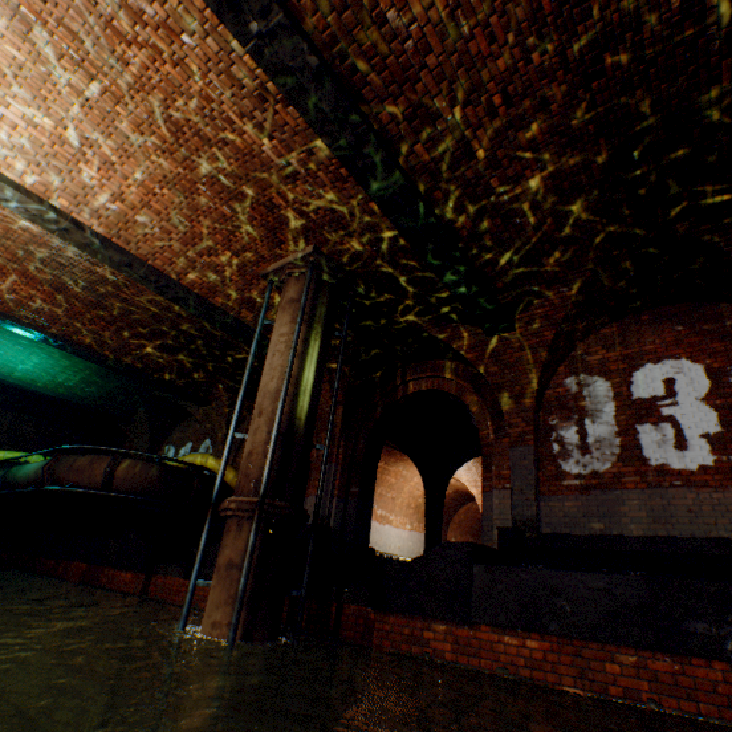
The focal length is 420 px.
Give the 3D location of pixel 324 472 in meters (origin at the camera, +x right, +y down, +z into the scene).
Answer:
(-0.66, 1.70, 6.70)

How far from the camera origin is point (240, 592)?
5.17 meters

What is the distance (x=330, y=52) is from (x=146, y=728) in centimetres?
1171

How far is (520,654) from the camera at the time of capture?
4.81m

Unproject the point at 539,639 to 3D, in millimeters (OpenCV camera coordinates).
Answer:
(2027, 3208, 4764)

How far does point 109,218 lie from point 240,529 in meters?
5.39

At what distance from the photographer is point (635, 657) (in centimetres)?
418

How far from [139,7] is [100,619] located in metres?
12.4

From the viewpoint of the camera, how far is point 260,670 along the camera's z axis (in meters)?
5.21

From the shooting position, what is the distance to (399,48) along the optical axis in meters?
4.46

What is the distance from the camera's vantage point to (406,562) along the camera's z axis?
20.0ft

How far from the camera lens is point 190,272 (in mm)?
8149

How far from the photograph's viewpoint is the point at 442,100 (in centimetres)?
487

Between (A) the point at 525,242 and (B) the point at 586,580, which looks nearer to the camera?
(B) the point at 586,580

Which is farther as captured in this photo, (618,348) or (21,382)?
(21,382)

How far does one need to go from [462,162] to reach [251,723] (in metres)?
7.37

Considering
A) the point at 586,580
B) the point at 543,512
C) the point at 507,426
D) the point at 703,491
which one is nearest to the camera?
the point at 586,580

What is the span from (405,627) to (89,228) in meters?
7.92

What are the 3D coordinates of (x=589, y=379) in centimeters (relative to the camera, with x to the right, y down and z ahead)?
(427, 27, 793)

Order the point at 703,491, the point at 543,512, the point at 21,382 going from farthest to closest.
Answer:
the point at 21,382, the point at 543,512, the point at 703,491

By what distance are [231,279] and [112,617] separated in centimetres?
874

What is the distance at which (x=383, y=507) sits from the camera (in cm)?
2000

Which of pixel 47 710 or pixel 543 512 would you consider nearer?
pixel 543 512
